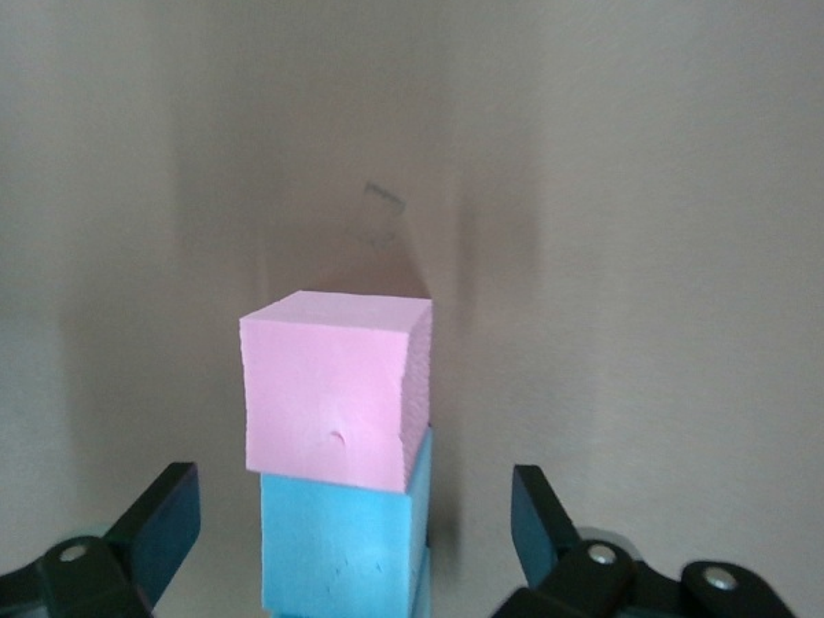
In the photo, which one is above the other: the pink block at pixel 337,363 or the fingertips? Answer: the pink block at pixel 337,363
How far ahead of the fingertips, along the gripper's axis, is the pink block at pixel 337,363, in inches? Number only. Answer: 1.0
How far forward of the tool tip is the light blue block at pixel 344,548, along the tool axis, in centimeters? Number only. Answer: 3.3
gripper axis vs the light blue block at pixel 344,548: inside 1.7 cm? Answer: no
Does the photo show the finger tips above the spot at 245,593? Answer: yes
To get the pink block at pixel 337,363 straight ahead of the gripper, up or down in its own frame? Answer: up
